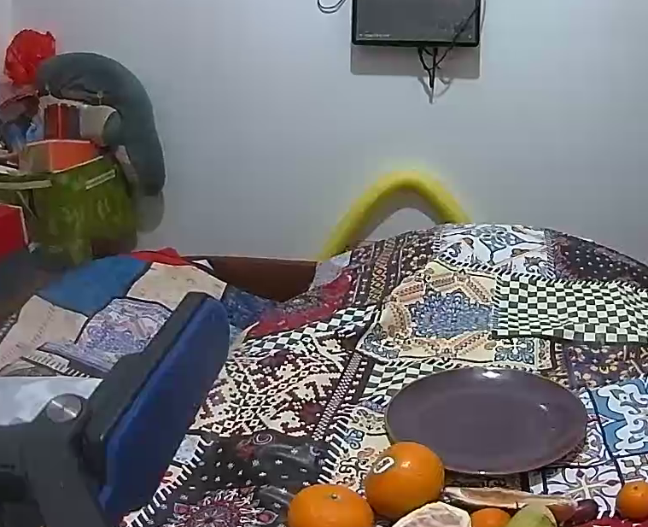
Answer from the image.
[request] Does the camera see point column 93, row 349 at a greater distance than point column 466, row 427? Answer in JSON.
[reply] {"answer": true}
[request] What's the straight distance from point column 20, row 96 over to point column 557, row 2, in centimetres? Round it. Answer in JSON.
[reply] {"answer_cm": 192}
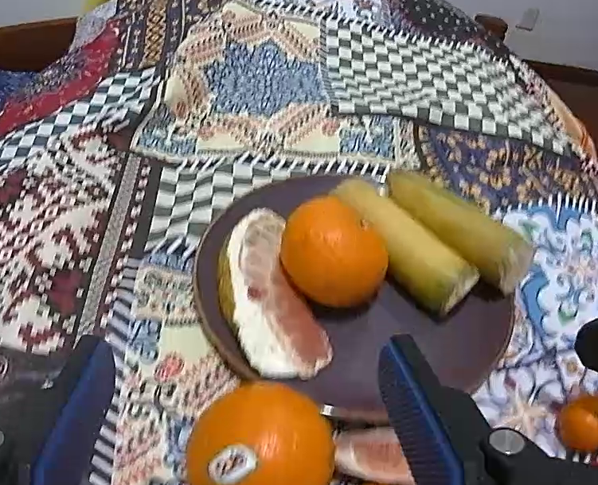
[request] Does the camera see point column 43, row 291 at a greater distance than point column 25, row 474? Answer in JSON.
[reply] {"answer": true}
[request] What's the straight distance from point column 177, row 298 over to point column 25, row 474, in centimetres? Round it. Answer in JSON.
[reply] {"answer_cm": 21}
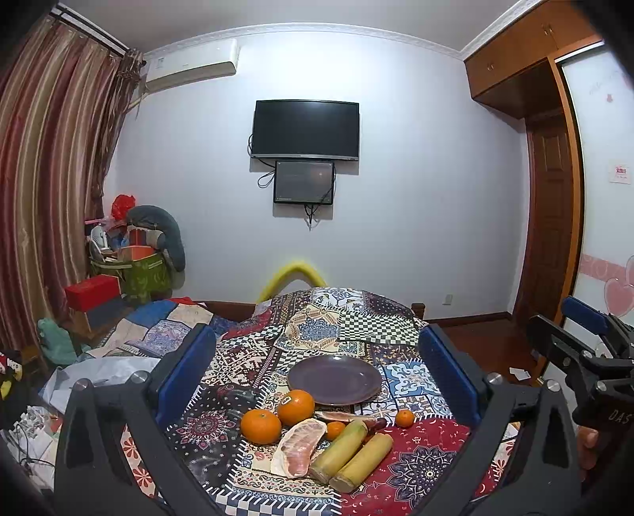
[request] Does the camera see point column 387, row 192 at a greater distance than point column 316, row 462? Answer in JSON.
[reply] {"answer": true}
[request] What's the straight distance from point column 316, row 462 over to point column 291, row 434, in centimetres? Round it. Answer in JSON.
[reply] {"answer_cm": 7}
